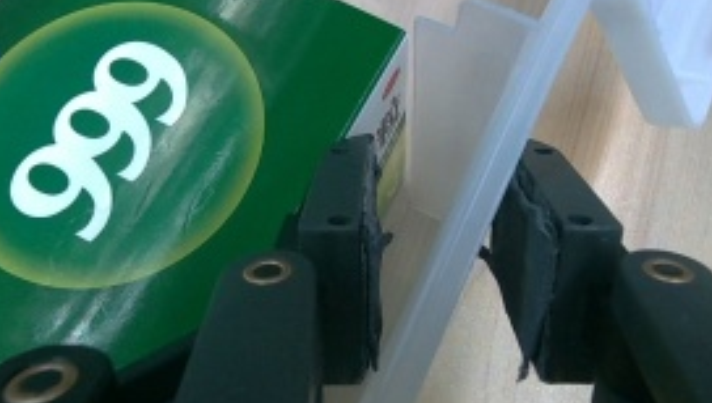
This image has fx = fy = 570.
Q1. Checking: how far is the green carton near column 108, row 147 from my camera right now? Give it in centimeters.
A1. 10.2

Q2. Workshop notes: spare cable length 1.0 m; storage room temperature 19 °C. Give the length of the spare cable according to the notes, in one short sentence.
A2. The spare cable is 1.0 m long.

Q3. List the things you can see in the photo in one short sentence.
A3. There is a box with 999 printed on it, some translucent plastic pieces and a black two-jawed gripper.

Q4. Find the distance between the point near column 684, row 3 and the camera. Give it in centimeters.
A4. 12.1

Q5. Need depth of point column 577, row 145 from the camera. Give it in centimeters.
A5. 18.0

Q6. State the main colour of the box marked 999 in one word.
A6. Green

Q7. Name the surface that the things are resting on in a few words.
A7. A light wood-grain surface.

